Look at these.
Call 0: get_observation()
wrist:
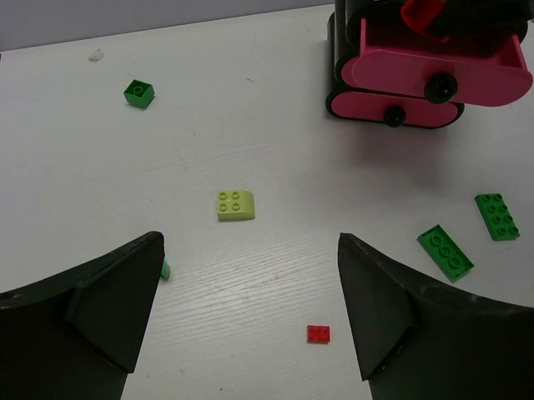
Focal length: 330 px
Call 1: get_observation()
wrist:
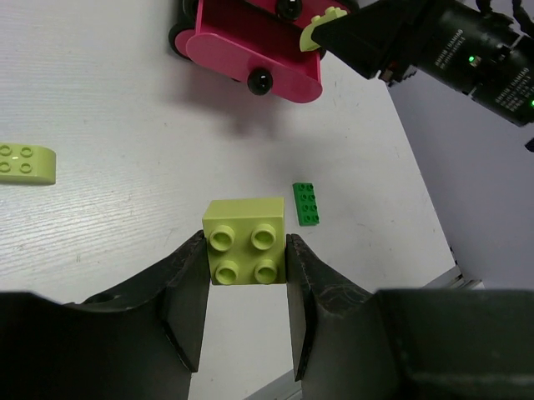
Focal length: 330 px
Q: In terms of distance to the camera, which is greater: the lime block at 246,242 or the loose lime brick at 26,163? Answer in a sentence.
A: Of the lime block at 246,242 and the loose lime brick at 26,163, the camera is farther from the loose lime brick.
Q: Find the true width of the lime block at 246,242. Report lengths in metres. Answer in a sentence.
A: The width across the lime block at 246,242 works out to 0.030 m.
